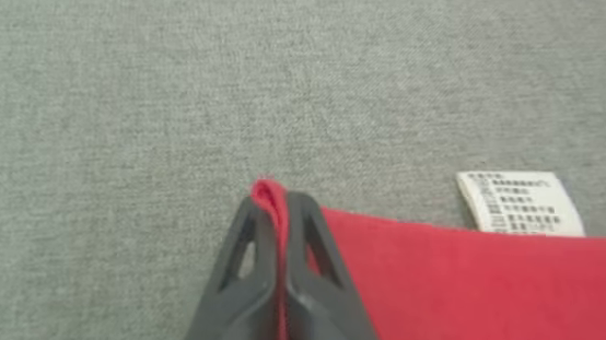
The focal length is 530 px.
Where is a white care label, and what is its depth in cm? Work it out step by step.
Position in the image: (520, 203)
Endpoints: (464, 200), (575, 204)
Span in pixels = sqrt((575 - 464)^2 + (204 - 200)^2) = 111 px
Physical span: about 2.9 cm
Distance = focal length * physical span / span in pixels = 530 * 2.9 / 111 = 13.8 cm
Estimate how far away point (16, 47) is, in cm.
15.1
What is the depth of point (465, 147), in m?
0.140
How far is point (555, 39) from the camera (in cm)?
16.8
